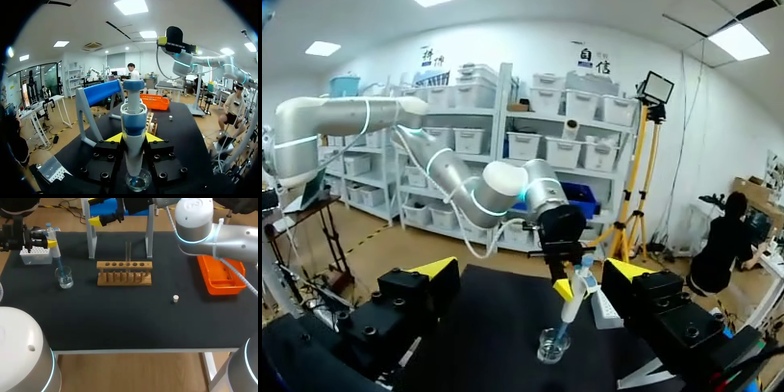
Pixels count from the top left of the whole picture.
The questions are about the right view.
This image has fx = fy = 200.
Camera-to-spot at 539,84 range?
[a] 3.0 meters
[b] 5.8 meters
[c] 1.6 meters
c
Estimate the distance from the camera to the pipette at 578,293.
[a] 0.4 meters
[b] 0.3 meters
b
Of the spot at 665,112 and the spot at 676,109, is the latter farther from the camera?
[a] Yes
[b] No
a
